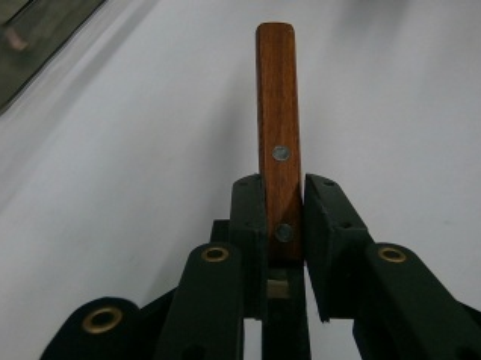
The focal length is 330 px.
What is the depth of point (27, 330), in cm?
13.1
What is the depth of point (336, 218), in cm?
7.7
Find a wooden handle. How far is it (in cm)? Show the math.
Pixel: (279, 150)
Opposite edges: (258, 144), (298, 142)
Size in the image = sqrt((298 - 258)^2 + (144 - 142)^2) = 40 px
True size ≈ 1.2 cm
Depth = focal length * true size / size in the image = 330 * 1.2 / 40 = 9.9 cm
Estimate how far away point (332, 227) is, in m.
0.074
